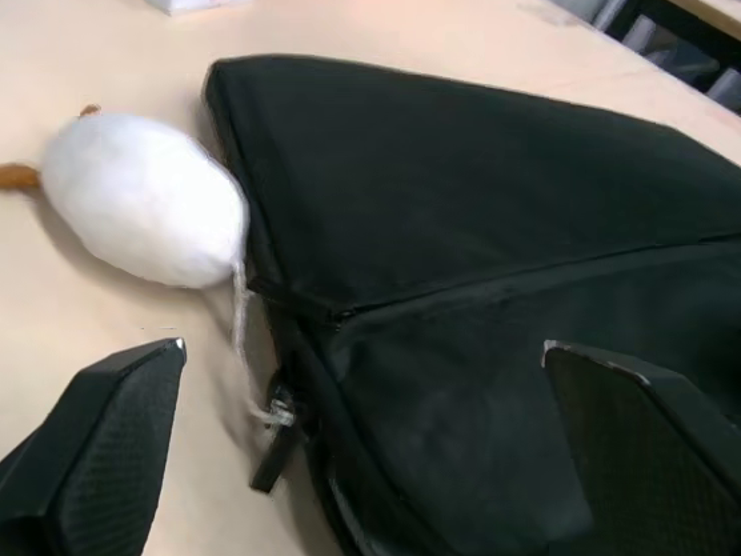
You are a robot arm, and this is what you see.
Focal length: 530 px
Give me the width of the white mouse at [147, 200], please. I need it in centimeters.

5.8 centimeters.

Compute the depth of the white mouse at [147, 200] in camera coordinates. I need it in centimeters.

18.9 centimeters.

